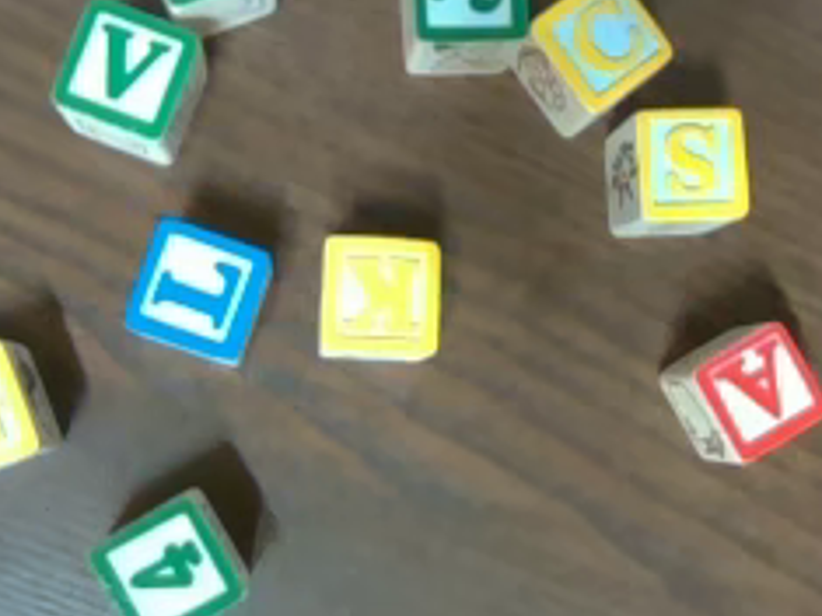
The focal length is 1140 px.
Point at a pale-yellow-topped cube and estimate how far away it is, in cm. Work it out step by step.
Location: (379, 271)
Endpoints: (379, 239), (379, 358)
Span in the image = 358 - 239 = 119 px
Physical span ≈ 3.1 cm
Distance = focal length * physical span / span in the image = 1140 * 3.1 / 119 = 29.7 cm
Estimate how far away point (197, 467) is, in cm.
31.7
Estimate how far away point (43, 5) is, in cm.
31.7
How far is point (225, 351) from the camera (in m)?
0.289
